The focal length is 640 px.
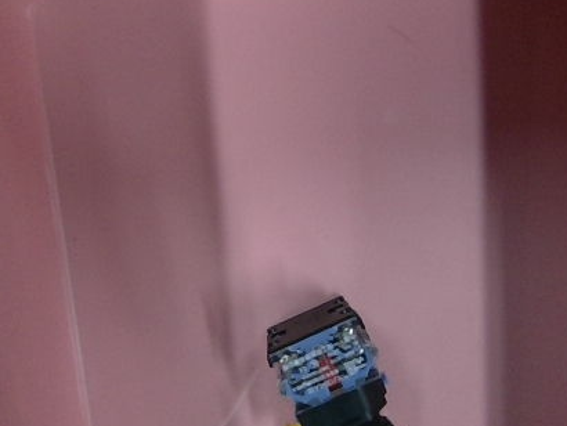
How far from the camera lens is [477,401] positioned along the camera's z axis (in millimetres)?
257

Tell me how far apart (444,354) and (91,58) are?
17.3cm

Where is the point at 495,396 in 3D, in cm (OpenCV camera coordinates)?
(8.6, 7.4, 25.7)

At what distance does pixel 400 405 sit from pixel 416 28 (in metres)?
0.145

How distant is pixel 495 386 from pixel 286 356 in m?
0.094

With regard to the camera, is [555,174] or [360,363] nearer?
[360,363]

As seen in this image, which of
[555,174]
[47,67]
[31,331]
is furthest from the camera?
[555,174]

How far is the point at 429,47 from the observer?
23.5 centimetres

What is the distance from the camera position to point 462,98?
238 millimetres

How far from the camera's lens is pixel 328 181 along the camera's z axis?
23.9 centimetres

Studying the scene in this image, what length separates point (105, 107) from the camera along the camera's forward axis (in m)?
0.228

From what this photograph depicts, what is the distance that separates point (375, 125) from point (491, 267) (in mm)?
72

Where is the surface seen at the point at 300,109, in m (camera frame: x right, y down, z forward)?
(0.006, -0.037, 0.235)

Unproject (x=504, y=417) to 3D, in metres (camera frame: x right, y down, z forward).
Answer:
(0.090, 0.083, 0.259)

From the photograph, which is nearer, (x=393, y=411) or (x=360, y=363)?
(x=360, y=363)

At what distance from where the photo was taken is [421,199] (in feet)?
0.796

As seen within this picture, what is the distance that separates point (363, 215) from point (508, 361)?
0.085m

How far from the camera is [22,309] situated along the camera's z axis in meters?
0.197

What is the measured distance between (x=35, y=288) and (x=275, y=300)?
87mm

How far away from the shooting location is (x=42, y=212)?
22.2cm

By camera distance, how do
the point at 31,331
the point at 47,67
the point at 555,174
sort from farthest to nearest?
the point at 555,174
the point at 47,67
the point at 31,331

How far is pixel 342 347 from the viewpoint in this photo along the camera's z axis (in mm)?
219

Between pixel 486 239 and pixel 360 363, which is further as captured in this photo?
pixel 486 239
